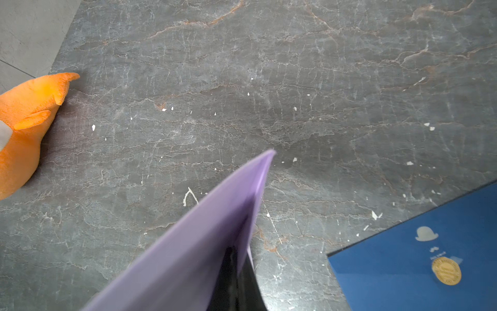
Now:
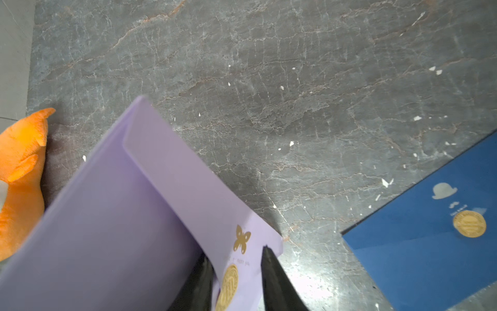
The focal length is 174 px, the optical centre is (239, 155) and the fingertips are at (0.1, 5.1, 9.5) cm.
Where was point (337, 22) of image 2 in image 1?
[352, 66]
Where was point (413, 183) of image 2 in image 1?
[400, 221]
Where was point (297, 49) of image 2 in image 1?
[314, 80]
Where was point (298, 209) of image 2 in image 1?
[290, 222]
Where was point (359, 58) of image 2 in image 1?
[366, 100]
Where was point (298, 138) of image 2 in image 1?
[302, 156]
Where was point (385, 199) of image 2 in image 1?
[372, 230]
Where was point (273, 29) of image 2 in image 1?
[297, 59]
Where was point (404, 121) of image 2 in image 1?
[398, 163]
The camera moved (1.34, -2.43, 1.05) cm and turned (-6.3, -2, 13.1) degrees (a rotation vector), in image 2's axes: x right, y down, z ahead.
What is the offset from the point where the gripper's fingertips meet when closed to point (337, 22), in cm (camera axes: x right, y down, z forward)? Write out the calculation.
Same point in image 1: (352, 66)
Lens distortion: small, but non-square pixels can throw off triangulation
Estimated depth ~ 21.6 cm
Right of the camera ~ 12.3 cm
Down from the camera ~ -15.5 cm
From the fingertips = (right, down, depth) - fingertips = (12.3, -15.5, 21.6) - (0.1, 5.1, 9.5) = (12.2, -20.6, 12.1) cm
If I closed now, would that point be between the fingertips? no
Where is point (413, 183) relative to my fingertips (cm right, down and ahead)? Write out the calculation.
Same point in image 1: (400, 221)
Lens distortion: small, but non-square pixels can throw off triangulation
Estimated depth ~ 19.3 cm
Right of the camera ~ 19.4 cm
Down from the camera ~ 2.8 cm
From the fingertips = (right, down, depth) - fingertips = (19.4, 2.8, 19.3) - (0.1, 5.1, 9.5) = (19.3, -2.3, 9.8) cm
If I closed now, would that point be between the fingertips? no
